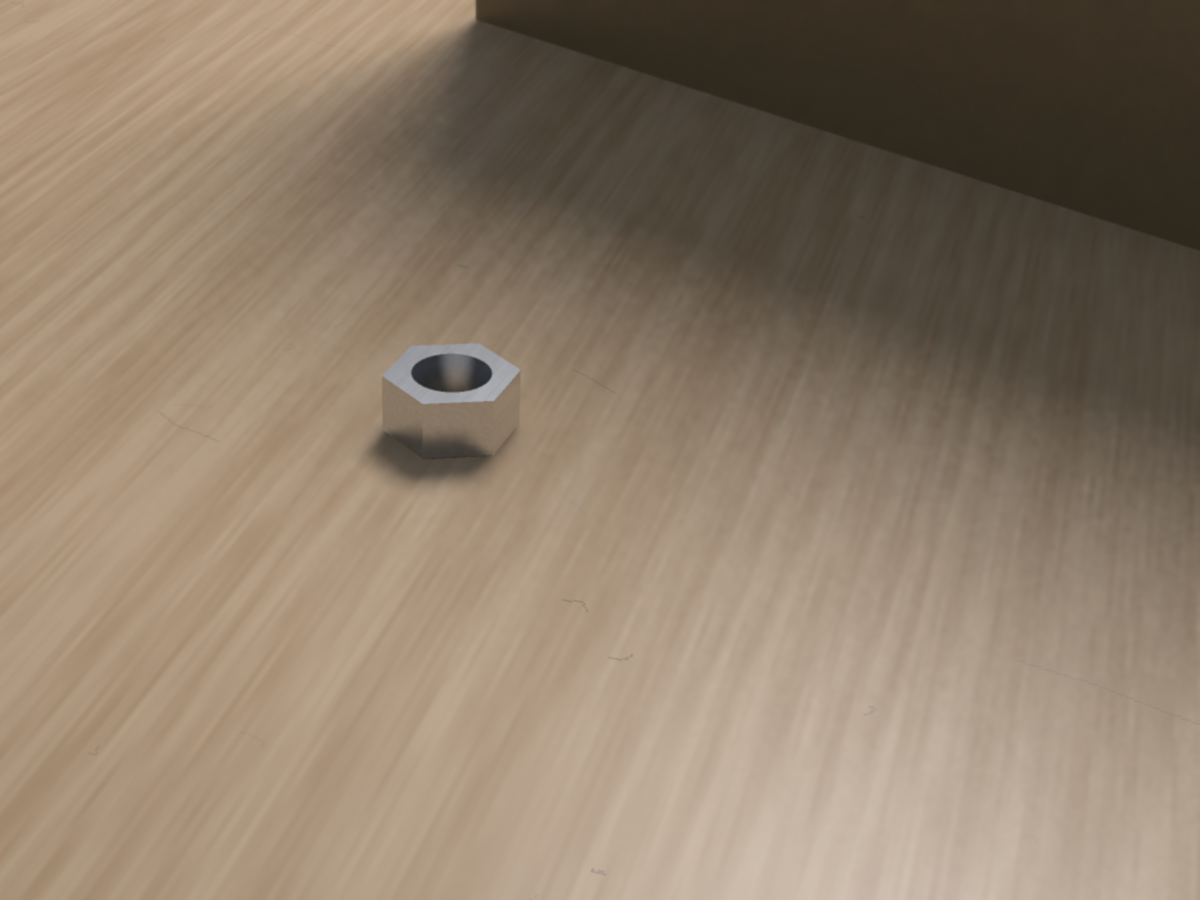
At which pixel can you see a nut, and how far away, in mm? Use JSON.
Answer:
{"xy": [451, 400], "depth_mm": 308}

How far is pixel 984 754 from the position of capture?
256 mm

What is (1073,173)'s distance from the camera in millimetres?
406

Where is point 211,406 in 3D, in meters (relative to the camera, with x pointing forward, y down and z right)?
(0.324, -0.007, -0.063)

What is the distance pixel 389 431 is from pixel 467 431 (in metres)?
0.015

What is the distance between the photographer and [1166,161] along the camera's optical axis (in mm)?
393

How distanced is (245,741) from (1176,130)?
23.2cm

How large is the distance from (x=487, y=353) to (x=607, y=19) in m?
0.171

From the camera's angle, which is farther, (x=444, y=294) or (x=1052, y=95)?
(x=1052, y=95)

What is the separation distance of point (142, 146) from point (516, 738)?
0.684 feet

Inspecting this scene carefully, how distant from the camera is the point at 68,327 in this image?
345mm

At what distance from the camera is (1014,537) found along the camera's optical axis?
30.1 cm

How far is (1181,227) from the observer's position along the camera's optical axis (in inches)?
15.58

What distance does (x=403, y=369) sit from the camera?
0.316 metres

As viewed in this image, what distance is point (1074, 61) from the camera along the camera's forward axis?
0.397 meters

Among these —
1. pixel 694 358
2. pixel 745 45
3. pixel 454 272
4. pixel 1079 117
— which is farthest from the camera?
pixel 745 45

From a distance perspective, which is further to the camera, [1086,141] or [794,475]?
[1086,141]

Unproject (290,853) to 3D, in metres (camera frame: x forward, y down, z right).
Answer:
(0.234, 0.048, -0.037)
